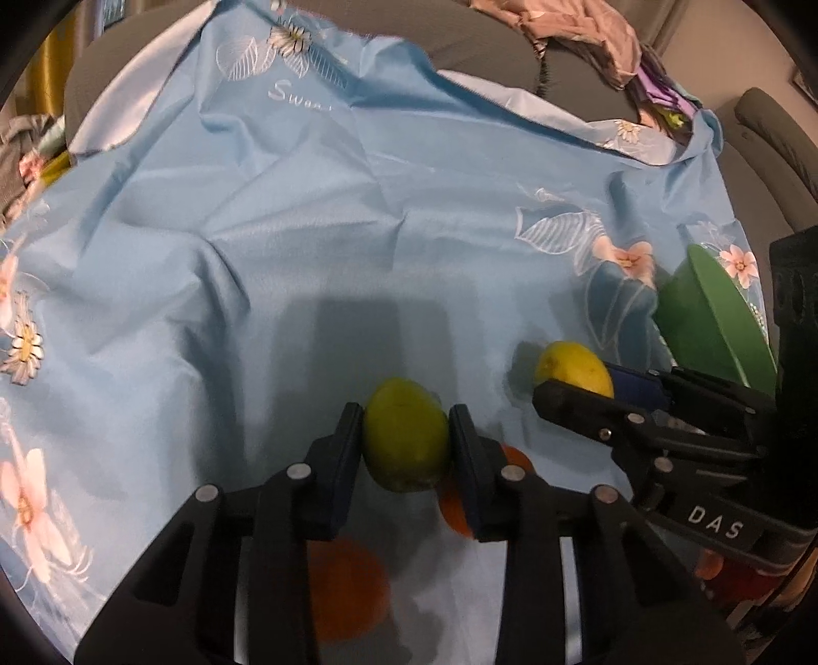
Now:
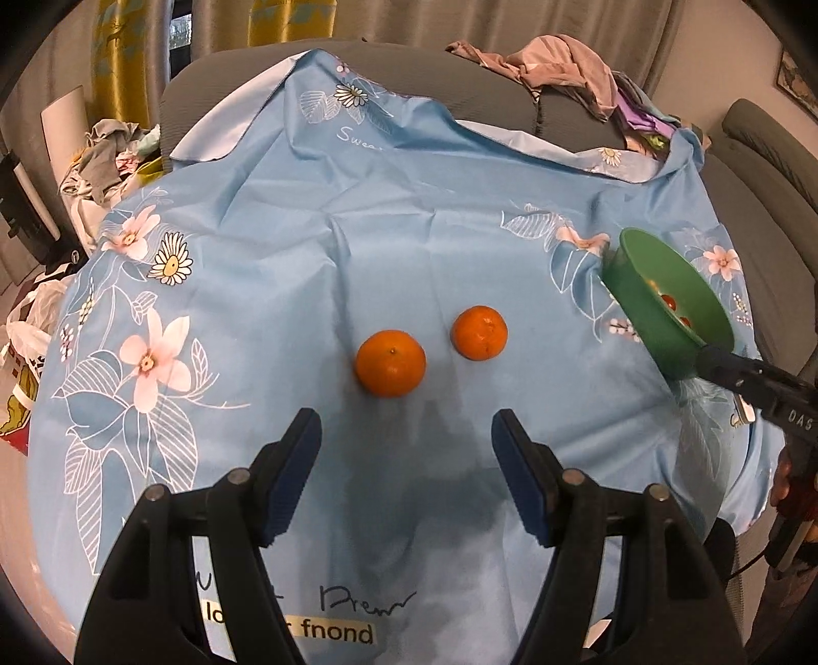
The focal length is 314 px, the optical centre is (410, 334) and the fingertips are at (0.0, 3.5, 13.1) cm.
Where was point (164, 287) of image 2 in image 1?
[14, 390]
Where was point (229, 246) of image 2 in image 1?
[64, 321]
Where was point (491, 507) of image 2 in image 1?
out of view
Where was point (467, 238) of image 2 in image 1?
[461, 260]
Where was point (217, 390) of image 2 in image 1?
[98, 570]
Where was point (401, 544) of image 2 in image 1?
out of view
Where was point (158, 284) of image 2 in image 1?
[9, 383]
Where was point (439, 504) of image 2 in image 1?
out of view
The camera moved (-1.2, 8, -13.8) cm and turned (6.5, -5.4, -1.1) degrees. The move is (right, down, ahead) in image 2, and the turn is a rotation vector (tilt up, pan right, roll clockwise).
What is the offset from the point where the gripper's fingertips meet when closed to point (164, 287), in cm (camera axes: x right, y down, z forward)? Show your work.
In image 1: (14, 390)
Lens distortion: too large to triangulate
Depth by eye: about 21.7 cm
Right of the camera: about -22.3 cm
Down from the camera: about -4.3 cm
From the fingertips = (right, down, depth) - fingertips = (-22.3, -4.3, 21.7) - (0.0, 3.5, 13.1) = (-22.3, -7.8, 8.6) cm
Between the fingers? no
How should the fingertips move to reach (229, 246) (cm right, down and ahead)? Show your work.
In image 1: (64, 321)
Lens distortion: too large to triangulate
Depth by eye: about 24.7 cm
Right of the camera: about -16.7 cm
Down from the camera: about -8.2 cm
From the fingertips = (right, down, depth) - fingertips = (-16.7, -8.2, 24.7) - (0.0, 3.5, 13.1) = (-16.7, -11.7, 11.6) cm
Between the fingers? no
